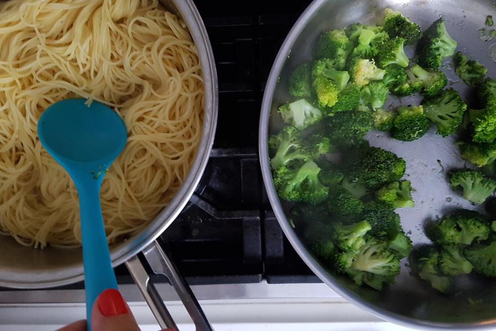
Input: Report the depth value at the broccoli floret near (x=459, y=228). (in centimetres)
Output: Roughly 45.0 cm
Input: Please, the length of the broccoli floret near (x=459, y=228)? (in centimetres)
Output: Roughly 5.2 cm
